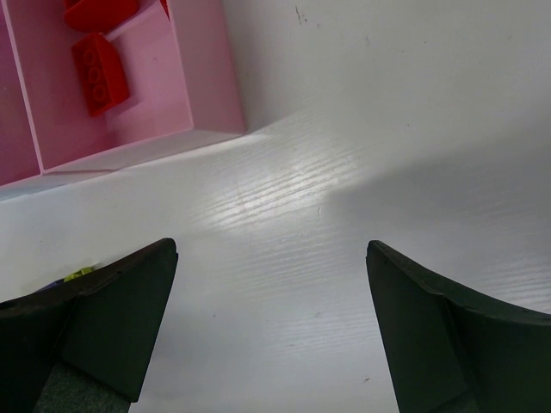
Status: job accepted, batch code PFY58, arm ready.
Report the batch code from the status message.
PFY58
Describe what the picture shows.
A gripper's two dark fingers are over a pale, shiny surface, with a pink divided container holding red toy bricks at the top left and a small yellow-green object partly hidden behind the left finger.
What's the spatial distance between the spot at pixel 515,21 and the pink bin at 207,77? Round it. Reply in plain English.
19 cm or so.
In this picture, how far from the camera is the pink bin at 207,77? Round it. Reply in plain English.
I'd estimate 22 cm.
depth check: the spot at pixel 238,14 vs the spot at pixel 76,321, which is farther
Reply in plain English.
Farther: the spot at pixel 238,14
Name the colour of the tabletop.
Light grey or whitish.
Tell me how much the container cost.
Can't tell from the photo.
